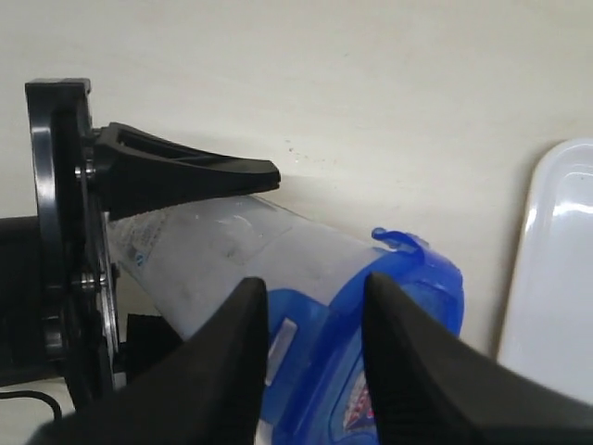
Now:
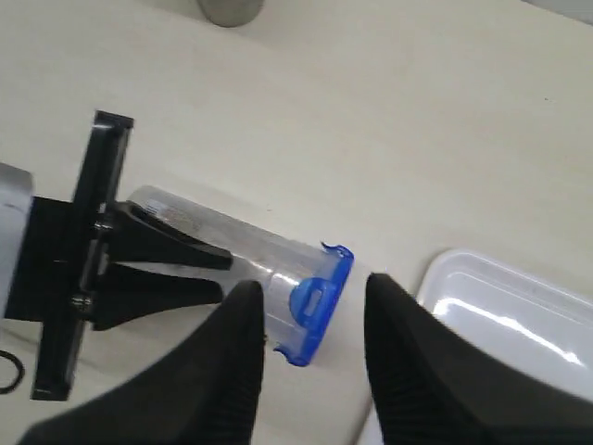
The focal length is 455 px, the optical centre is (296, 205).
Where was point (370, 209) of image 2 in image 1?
[468, 88]
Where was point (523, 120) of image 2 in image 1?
out of view
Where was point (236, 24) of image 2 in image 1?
out of view
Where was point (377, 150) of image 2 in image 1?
out of view
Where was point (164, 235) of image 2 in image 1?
moved
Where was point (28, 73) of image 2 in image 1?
out of view
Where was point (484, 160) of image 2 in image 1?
out of view
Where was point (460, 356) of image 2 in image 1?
on the gripper
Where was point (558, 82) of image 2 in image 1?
out of view
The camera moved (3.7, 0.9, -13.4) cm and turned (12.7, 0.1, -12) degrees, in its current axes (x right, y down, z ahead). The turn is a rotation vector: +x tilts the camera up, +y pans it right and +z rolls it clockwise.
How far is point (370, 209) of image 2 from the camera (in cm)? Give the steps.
Match in image 1: (468, 88)
Lens distortion: small
Without the rotation = (468, 88) rotated by (-12.7, -0.1, 12) degrees = (473, 228)
Disparity in x = 473 − 370 = 103 px
Pixels from centre = 473 − 296 = 177 px
Depth = (focal length × move right − pixels from centre × move ahead) ÷ disparity = (455 × 3.7 − 177 × (-13.4)) ÷ 103 = (1683.5 − (-2371.8)) ÷ 103 = 4055.3 ÷ 103 = 39.4 cm
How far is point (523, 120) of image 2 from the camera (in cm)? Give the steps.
Match in image 1: out of view, so can't triangulate
Depth by eye ≈ 41.2 cm
